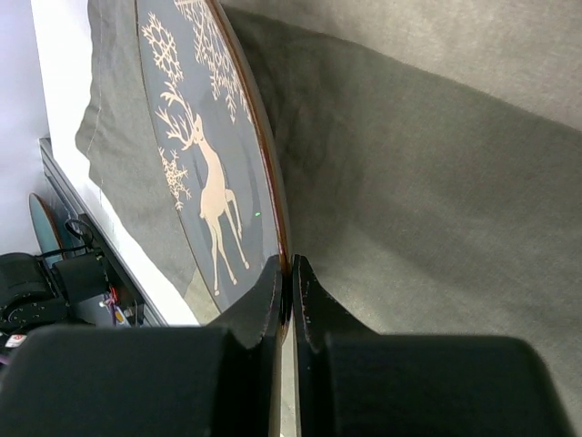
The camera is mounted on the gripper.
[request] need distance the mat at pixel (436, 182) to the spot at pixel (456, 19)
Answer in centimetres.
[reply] roughly 5.8 centimetres
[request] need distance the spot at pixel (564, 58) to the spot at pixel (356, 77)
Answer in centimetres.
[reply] roughly 7.4 centimetres
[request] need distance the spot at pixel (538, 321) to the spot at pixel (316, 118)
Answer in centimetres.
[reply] roughly 12.7 centimetres
